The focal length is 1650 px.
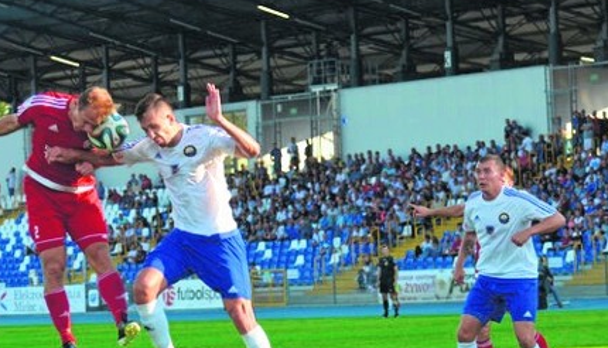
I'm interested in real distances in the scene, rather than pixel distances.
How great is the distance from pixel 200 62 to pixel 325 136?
1229 cm

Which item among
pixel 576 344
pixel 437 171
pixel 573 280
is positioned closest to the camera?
pixel 576 344

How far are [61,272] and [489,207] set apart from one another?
4.40m

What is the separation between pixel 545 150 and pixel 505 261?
4392 centimetres

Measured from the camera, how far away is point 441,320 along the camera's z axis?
3871 cm

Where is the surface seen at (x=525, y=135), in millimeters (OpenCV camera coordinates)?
(8005, -1407, 59595)

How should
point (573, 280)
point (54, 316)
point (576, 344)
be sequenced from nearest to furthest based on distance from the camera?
point (54, 316), point (576, 344), point (573, 280)

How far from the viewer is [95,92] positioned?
1455cm

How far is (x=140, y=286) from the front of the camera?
1314 centimetres

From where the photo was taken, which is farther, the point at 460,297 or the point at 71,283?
the point at 71,283

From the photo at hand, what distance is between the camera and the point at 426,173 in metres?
58.4

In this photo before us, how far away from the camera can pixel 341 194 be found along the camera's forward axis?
2364 inches

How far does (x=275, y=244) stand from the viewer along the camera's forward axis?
57814 mm

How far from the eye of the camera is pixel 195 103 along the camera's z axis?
79159 mm

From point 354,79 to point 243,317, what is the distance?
188 ft

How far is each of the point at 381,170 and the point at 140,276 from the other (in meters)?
47.8

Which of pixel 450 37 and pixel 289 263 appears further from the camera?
pixel 450 37

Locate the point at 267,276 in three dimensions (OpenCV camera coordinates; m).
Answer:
(-1.19, 3.38, 54.32)

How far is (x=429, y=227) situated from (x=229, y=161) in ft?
55.2

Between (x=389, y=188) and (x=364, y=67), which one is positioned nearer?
(x=389, y=188)

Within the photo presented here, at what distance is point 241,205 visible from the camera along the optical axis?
63.8 metres

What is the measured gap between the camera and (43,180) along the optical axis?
15.7 m

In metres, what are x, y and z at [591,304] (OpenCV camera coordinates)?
(7.62, 3.47, 43.67)
